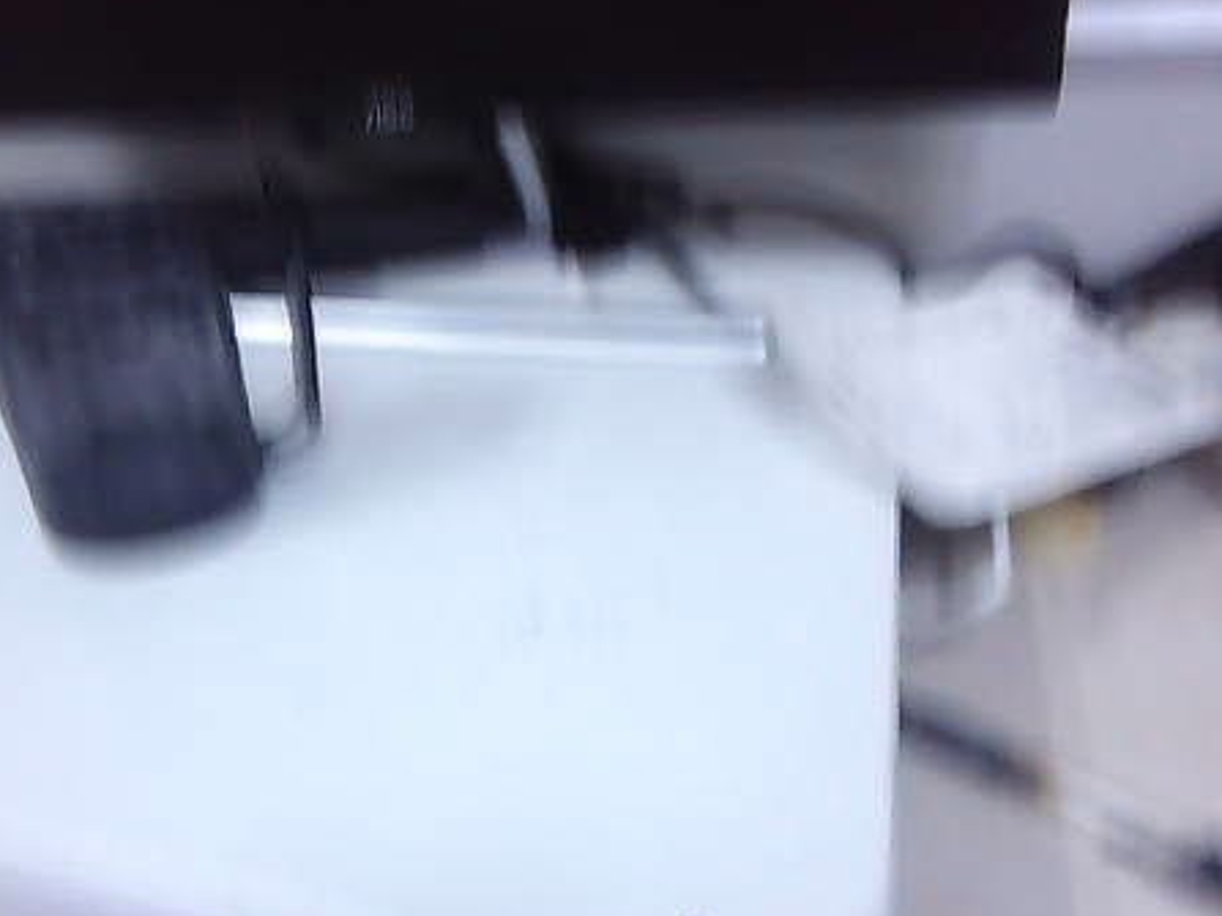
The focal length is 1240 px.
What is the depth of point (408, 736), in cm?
30.8
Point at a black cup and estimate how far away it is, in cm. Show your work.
Pixel: (107, 345)
Opposite edges: (78, 238), (163, 532)
Size in pixels = √((163 − 78)² + (532 − 238)²) = 306 px
True size ≈ 9.4 cm
Distance = focal length × true size ÷ size in pixels = 1240 × 9.4 ÷ 306 = 38.1 cm
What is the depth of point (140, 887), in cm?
27.0
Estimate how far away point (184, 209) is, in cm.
64.7
